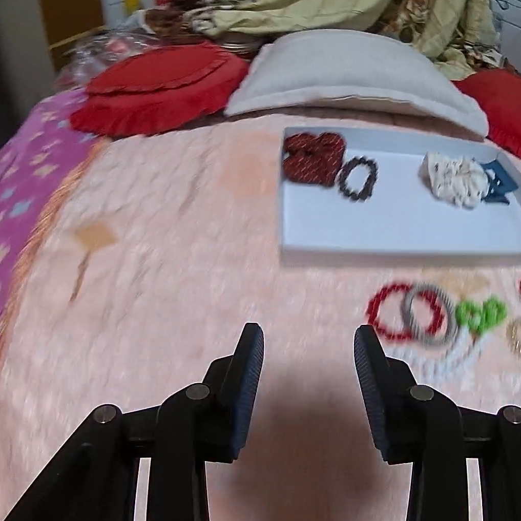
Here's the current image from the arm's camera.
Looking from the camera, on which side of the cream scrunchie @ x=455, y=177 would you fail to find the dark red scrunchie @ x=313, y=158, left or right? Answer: right
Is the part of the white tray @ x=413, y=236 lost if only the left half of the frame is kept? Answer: yes
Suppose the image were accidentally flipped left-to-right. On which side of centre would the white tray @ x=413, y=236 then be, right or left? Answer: left
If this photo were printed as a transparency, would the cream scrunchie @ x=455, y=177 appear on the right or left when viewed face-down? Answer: left
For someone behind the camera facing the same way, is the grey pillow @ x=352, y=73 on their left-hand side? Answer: no
